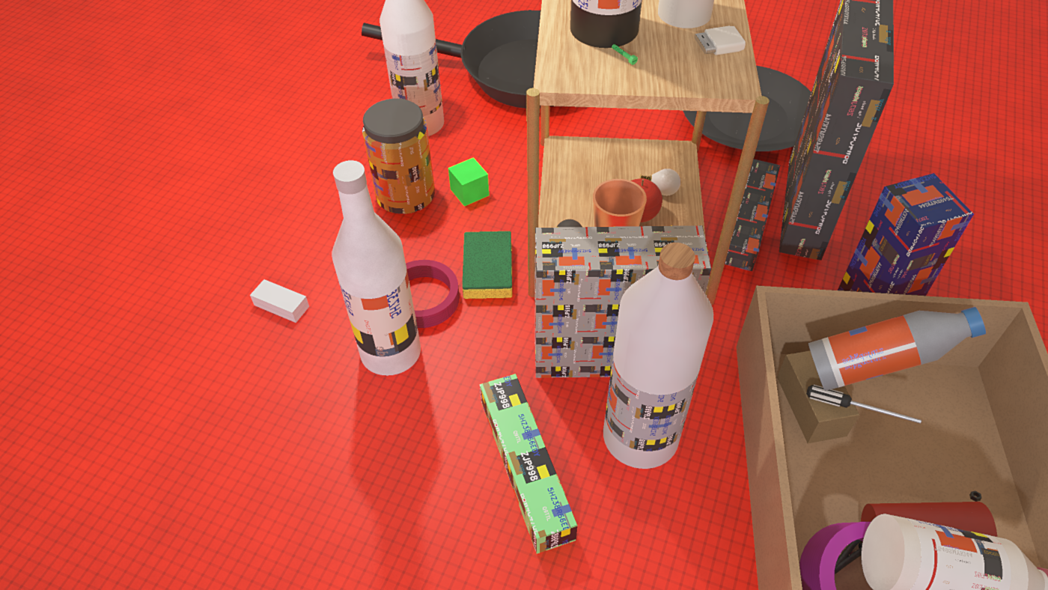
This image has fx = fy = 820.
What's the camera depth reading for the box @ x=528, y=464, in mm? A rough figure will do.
About 885 millimeters
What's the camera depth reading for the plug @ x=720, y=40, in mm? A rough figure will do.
About 870 millimeters
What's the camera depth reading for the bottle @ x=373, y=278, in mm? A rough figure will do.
About 868 millimeters
